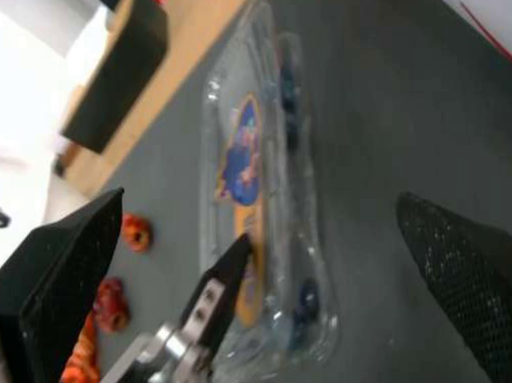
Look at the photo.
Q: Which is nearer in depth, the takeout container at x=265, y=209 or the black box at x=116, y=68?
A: the takeout container
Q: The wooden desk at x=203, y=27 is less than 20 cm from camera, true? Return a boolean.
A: false
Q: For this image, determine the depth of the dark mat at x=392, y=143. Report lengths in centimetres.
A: approx. 21.7 cm
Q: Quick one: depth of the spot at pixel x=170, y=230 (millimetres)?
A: approx. 369 mm
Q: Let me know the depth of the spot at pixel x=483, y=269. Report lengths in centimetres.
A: approx. 8.3 cm
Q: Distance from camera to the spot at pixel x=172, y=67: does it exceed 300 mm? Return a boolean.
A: true
